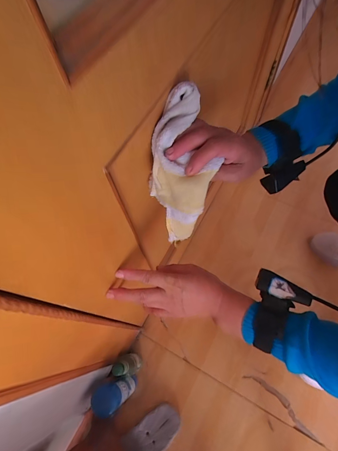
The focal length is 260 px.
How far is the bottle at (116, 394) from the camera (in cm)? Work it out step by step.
Endpoints: (134, 375), (95, 416)
Real size ≈ 13.1 cm
Size in pixels = √((134 - 95)² + (416 - 375)²) = 57 px
Depth = focal length × real size / size in pixels = 260 × 13.1 / 57 = 59.8 cm
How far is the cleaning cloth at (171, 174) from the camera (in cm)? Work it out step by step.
Endpoints: (190, 81), (181, 241)
Real size ≈ 19.9 cm
Size in pixels = √((190 - 181)² + (241 - 81)²) = 160 px
Depth = focal length × real size / size in pixels = 260 × 19.9 / 160 = 32.3 cm
